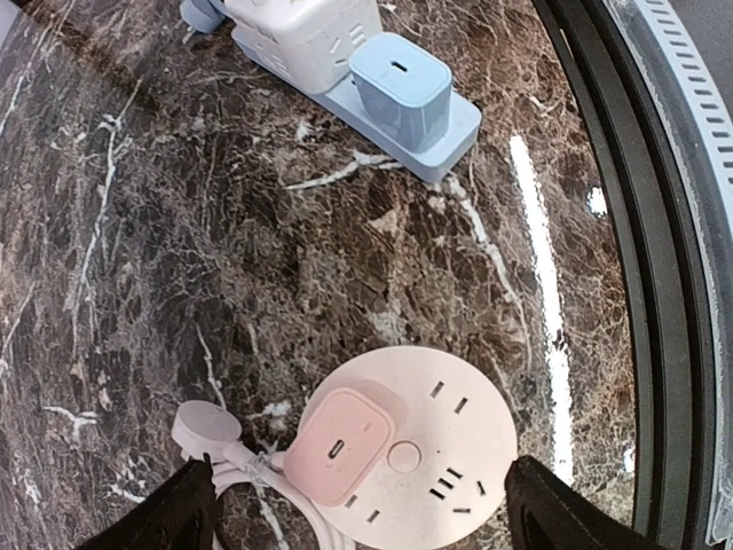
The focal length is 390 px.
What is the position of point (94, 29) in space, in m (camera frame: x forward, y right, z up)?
(0.306, -0.290, 0.272)

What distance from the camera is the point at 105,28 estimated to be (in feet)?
0.98

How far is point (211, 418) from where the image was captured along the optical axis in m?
0.19

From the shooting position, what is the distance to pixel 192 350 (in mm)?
218

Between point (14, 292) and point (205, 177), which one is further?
point (14, 292)

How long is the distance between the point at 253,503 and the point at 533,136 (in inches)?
10.42

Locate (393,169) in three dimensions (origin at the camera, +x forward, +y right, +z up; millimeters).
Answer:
(211, 20, 59)

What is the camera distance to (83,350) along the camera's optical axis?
0.24m

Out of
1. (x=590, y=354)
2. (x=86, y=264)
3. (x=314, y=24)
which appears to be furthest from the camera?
(x=86, y=264)

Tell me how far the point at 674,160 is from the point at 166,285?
326mm

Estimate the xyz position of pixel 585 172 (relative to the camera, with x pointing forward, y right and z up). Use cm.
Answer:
(19.0, 12.9, 5.8)

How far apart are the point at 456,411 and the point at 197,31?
332 mm

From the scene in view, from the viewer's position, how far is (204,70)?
253 mm

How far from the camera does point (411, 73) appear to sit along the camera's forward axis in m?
0.14

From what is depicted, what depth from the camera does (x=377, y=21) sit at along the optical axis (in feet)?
0.57

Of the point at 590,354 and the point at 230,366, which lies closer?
the point at 590,354

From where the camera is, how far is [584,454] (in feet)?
0.55

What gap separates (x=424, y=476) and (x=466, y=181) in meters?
0.15

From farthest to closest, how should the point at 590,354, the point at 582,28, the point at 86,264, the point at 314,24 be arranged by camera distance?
the point at 86,264 > the point at 582,28 > the point at 590,354 > the point at 314,24

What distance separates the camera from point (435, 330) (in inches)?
7.63

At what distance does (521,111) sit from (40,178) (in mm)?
402

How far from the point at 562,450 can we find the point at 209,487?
17.1 cm

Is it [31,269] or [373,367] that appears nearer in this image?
[373,367]
